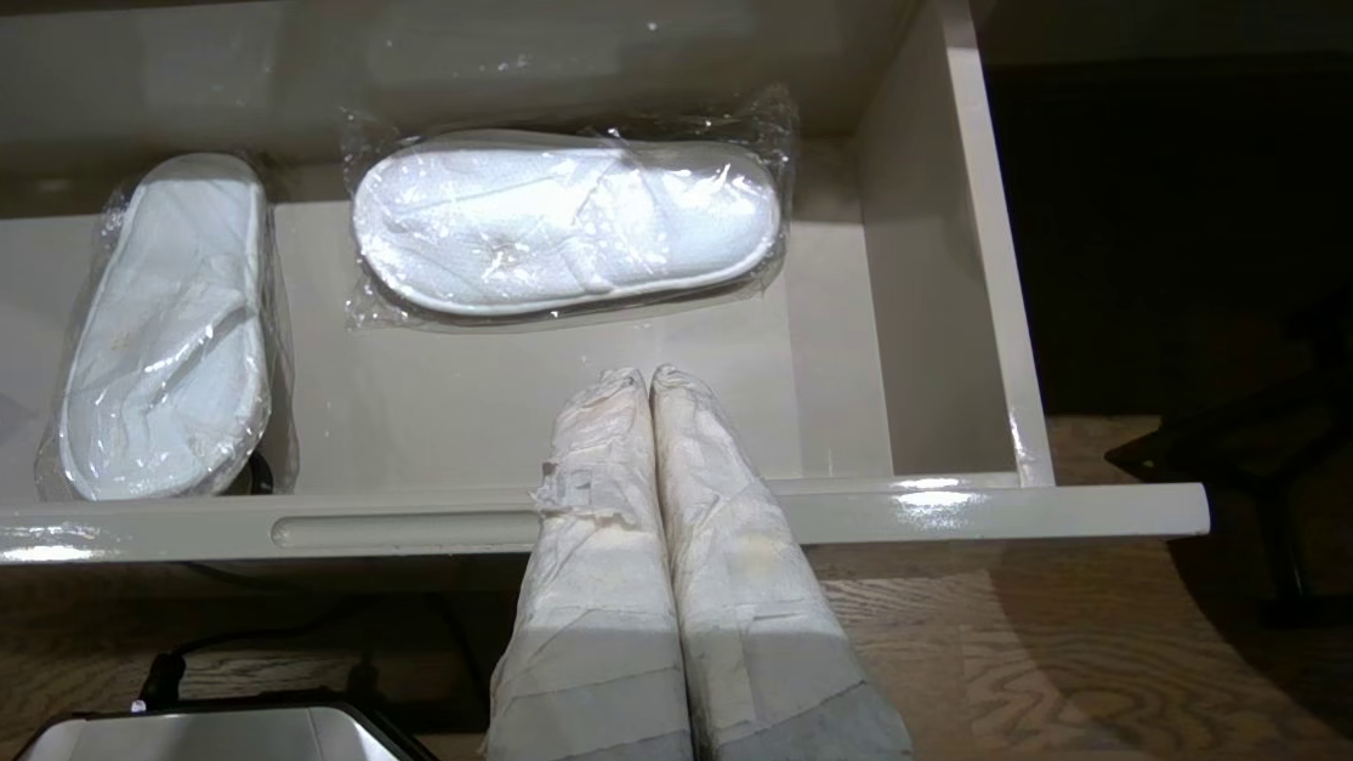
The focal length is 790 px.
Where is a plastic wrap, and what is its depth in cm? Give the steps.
Pixel: (530, 220)
Edge pixels: (352, 223), (789, 196)
Apparent size = √((789 - 352)² + (223 - 196)²) = 438 px
Actual size ≈ 28.9 cm
Depth = focal length × actual size / apparent size = 790 × 28.9 / 438 = 52.1 cm
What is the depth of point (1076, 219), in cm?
96.0
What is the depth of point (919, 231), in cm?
44.5
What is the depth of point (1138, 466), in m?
0.875
